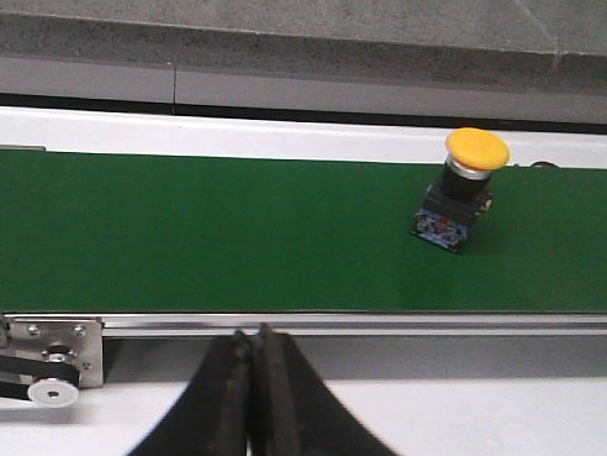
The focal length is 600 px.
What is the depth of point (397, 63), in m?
0.589
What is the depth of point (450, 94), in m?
0.625
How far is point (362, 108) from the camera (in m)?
0.631
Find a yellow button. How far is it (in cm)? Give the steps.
Position in the image: (478, 150)
Opposite edges: (447, 139), (508, 159)
Size in pixels = sqrt((508 - 447)^2 + (159 - 139)^2) = 64 px
Actual size: about 3.7 cm
Depth = focal length * actual size / size in pixels = 600 * 3.7 / 64 = 34.7 cm
